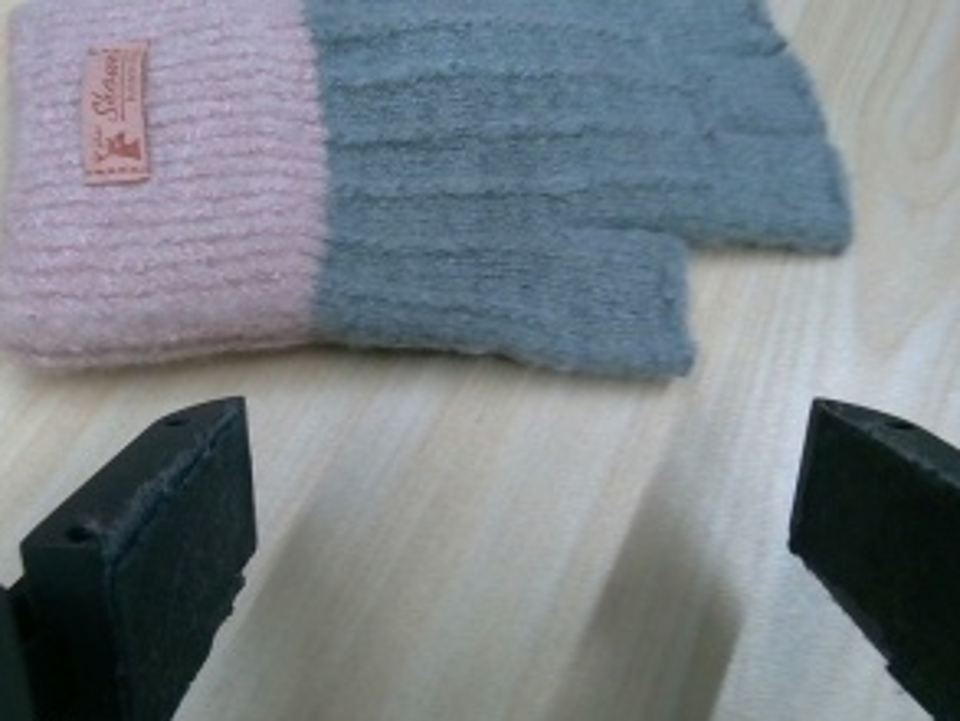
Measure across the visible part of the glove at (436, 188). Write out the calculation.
True span: about 15.7 cm
Endpoints: (8, 188), (840, 188)
Span in the image = 840 - 8 = 832 px
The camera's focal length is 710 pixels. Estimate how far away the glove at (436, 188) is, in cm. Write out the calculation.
Depth = focal length * true span / span in the image = 710 * 15.7 / 832 = 13.4 cm
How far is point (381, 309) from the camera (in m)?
0.121
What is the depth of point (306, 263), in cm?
12.3
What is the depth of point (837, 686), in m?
0.110
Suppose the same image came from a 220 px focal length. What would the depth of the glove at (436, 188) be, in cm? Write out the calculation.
Depth = focal length * true span / span in the image = 220 * 15.7 / 832 = 4.2 cm
